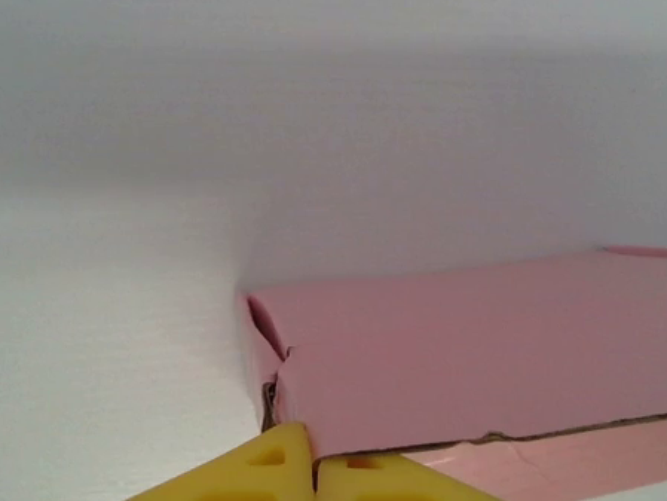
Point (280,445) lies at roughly 8.4 cm from the camera.
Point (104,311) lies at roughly 20.2 cm from the camera.
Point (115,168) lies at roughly 20.1 cm from the camera.
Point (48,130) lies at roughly 19.5 cm from the camera.
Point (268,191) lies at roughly 21.4 cm from the camera.
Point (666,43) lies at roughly 25.4 cm from the camera.
